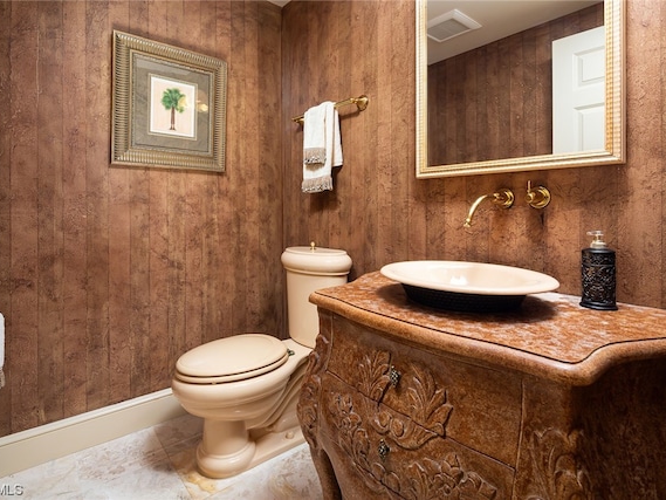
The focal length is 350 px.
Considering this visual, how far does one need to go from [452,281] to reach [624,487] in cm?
62

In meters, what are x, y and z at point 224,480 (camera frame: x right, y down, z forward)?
(-0.44, 0.92, 1.39)

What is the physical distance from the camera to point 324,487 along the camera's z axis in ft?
3.74

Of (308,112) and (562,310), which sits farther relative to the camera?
(308,112)

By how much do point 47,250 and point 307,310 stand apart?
1146 millimetres

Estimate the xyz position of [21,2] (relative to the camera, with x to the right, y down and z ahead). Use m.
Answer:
(-1.24, -0.98, 1.35)

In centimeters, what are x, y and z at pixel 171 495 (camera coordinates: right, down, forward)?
(-61, 92, 130)

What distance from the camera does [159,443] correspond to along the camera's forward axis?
1.60m

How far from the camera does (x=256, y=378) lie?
1353 millimetres

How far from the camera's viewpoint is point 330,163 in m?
1.73

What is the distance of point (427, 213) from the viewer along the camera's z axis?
4.69 feet

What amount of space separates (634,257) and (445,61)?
35.1 inches

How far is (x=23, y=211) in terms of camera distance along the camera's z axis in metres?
1.39

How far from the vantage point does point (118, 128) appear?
5.18 ft

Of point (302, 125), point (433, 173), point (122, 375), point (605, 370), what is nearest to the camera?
point (605, 370)

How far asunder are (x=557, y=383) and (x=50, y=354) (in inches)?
71.5

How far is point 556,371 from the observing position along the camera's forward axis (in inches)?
22.6

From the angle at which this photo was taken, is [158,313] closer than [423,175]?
No

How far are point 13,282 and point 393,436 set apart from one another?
1561 mm

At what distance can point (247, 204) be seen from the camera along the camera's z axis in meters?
2.02

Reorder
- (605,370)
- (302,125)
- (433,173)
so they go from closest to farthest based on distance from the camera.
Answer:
(605,370) → (433,173) → (302,125)

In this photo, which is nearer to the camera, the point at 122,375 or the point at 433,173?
the point at 433,173

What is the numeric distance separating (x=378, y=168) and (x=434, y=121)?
1.04 ft
